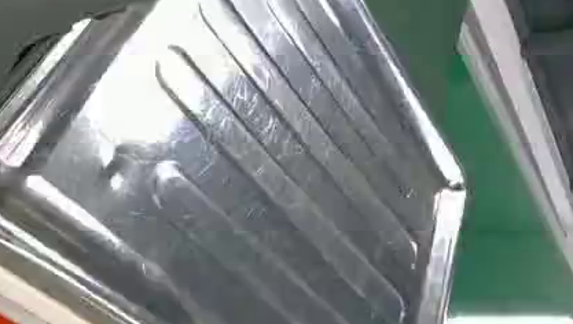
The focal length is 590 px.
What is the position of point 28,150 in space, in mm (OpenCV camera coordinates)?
(-85, -5, 208)

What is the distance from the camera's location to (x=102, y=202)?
231 millimetres

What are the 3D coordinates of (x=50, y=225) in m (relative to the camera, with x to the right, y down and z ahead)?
(-0.079, 0.021, 0.213)

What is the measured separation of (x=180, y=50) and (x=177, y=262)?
9.2 cm

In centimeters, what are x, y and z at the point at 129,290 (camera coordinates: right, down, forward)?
(-5.7, 4.7, 23.6)

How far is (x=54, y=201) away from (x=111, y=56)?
59 mm

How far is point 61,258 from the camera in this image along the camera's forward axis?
21.5 cm

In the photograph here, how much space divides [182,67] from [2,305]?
0.372ft

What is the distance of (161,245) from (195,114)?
0.06 m

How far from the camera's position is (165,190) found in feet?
0.84

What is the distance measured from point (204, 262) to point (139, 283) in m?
0.04

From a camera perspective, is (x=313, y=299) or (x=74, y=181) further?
(x=313, y=299)

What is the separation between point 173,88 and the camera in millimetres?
263

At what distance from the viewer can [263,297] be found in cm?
29.6

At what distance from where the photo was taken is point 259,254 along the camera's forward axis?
297 mm

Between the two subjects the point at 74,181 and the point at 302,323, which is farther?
the point at 302,323

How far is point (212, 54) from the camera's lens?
0.28 meters

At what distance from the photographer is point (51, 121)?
215 millimetres

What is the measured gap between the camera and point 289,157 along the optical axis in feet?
1.06

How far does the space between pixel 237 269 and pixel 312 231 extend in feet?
0.21
